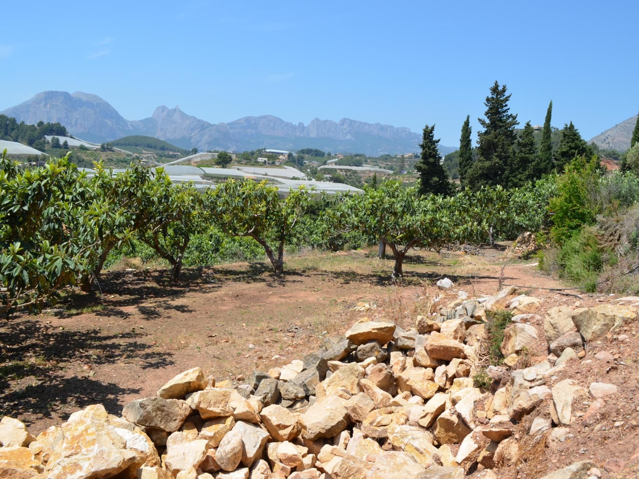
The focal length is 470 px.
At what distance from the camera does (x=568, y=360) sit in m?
5.74

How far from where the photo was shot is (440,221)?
16982 millimetres

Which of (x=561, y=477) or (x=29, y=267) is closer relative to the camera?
(x=561, y=477)

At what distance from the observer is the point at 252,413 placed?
6038 millimetres

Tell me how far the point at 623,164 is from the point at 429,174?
16.0 metres

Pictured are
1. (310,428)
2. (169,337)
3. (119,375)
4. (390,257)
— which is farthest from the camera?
(390,257)

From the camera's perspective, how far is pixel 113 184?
13.9m

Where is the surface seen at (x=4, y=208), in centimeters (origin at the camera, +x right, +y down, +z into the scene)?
(-523, -52, 788)

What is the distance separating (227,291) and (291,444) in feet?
35.3

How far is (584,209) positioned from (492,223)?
10.6 m

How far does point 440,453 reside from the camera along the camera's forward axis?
5641 millimetres

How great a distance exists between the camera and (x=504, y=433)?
516cm

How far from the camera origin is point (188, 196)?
1618 cm

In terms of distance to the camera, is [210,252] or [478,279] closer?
[478,279]

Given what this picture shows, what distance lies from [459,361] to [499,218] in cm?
2626

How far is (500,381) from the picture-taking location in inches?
244

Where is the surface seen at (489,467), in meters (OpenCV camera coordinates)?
(1.85, 2.48, 5.13)

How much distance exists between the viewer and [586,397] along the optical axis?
491 cm

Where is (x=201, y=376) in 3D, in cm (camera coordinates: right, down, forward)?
(-160, 186, 640)

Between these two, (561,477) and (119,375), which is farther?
(119,375)

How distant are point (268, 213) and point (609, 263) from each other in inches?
469

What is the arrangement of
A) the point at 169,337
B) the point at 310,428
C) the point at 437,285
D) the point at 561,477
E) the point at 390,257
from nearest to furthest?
the point at 561,477 < the point at 310,428 < the point at 169,337 < the point at 437,285 < the point at 390,257

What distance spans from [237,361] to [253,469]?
392 cm
